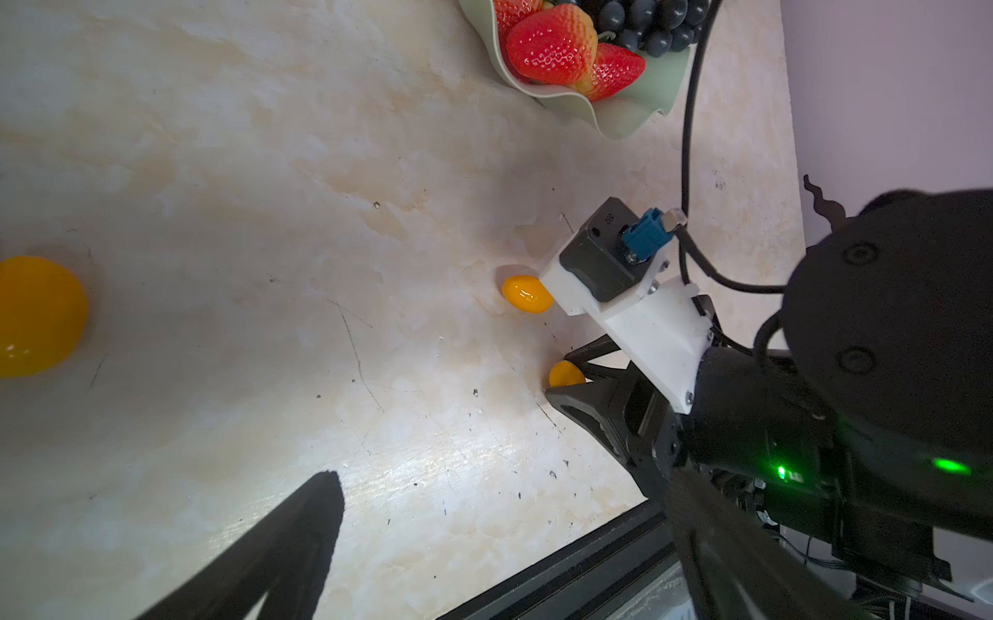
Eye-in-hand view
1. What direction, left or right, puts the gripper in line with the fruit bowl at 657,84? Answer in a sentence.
Aligning the TCP with the fruit bowl at 657,84 requires a shift to the right.
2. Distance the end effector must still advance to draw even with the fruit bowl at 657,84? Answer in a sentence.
The along-axis distance from the fingertips to the fruit bowl at 657,84 works out to 243 millimetres.
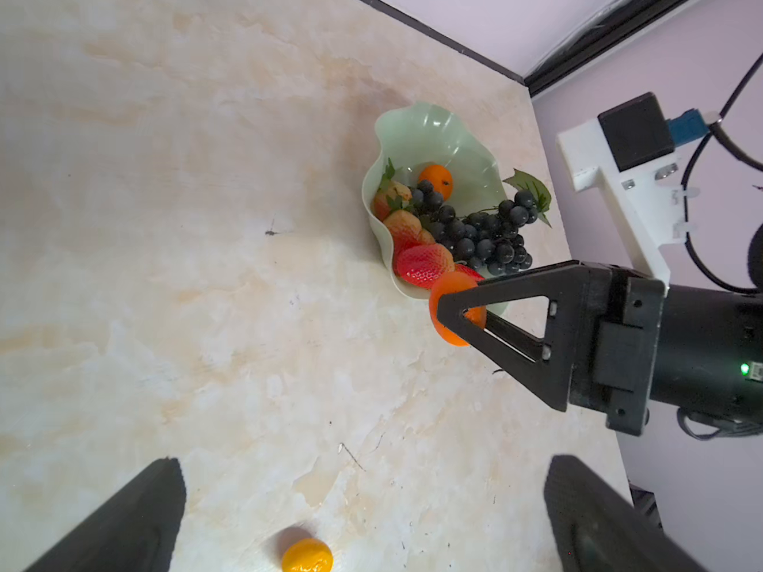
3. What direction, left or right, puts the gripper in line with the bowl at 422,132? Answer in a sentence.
Aligning the TCP with the bowl at 422,132 requires a shift to the right.
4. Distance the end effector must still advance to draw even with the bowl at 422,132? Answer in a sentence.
The along-axis distance from the fingertips to the bowl at 422,132 works out to 384 millimetres.
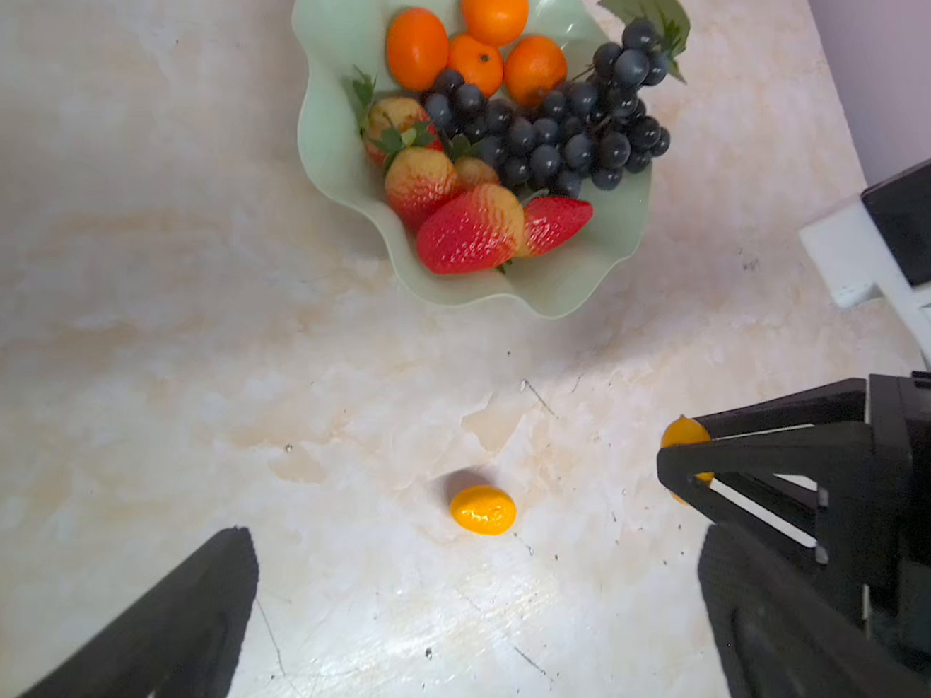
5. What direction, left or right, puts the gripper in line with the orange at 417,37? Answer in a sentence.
Aligning the TCP with the orange at 417,37 requires a shift to the left.
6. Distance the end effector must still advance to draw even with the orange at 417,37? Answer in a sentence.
The along-axis distance from the fingertips to the orange at 417,37 works out to 252 millimetres.
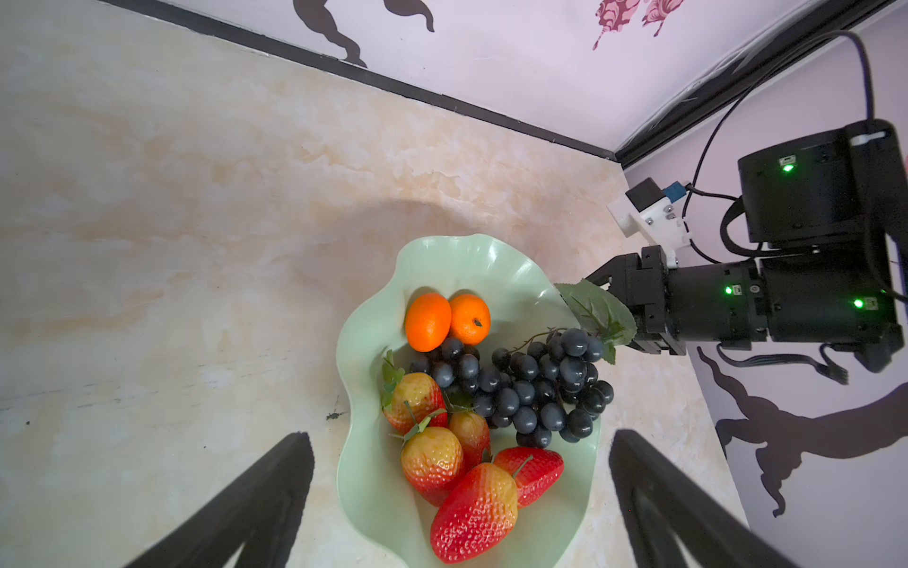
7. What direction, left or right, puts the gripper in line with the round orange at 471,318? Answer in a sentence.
Aligning the TCP with the round orange at 471,318 requires a shift to the right.
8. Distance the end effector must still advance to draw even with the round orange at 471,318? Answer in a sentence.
The along-axis distance from the fingertips to the round orange at 471,318 works out to 150 millimetres.
